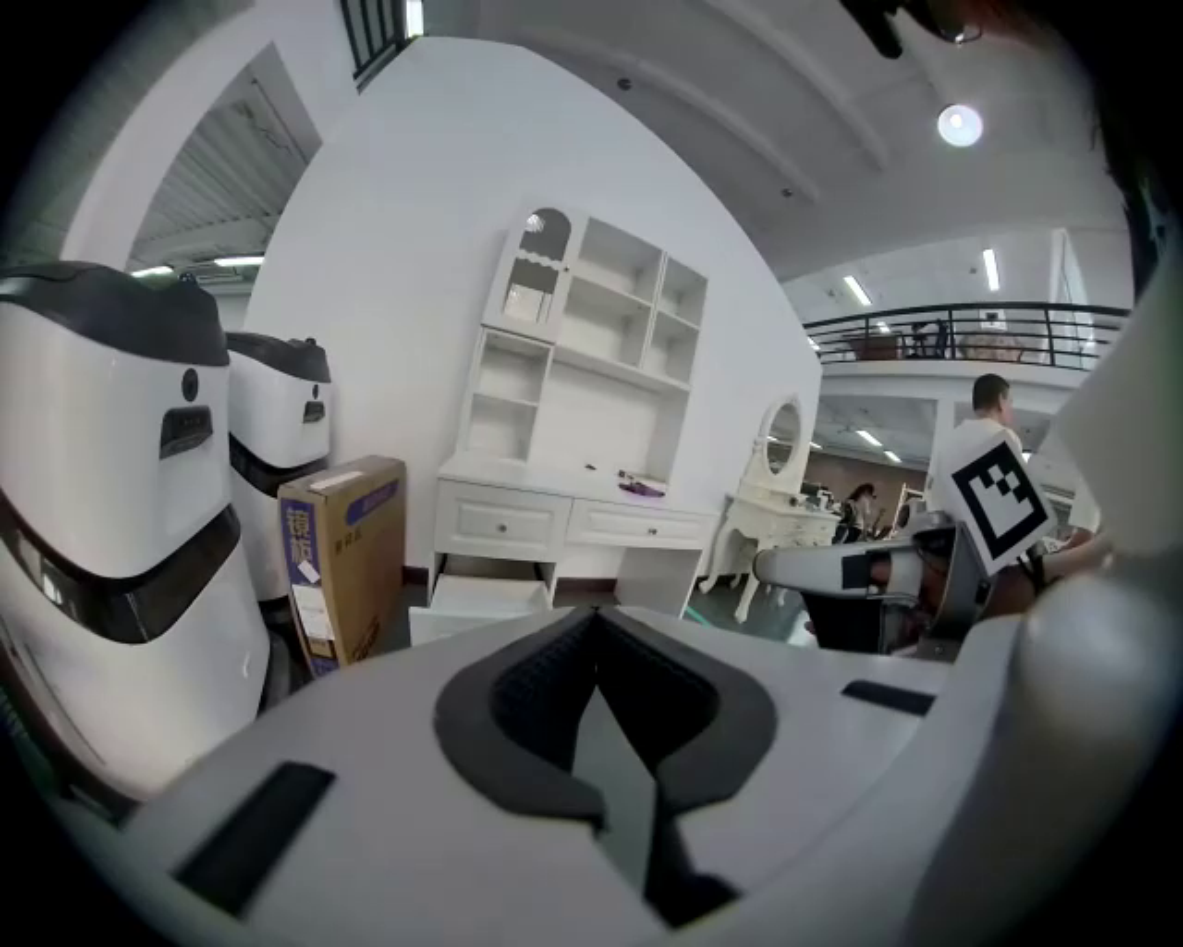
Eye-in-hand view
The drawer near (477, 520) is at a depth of 74 cm.
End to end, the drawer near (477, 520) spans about 37 cm.
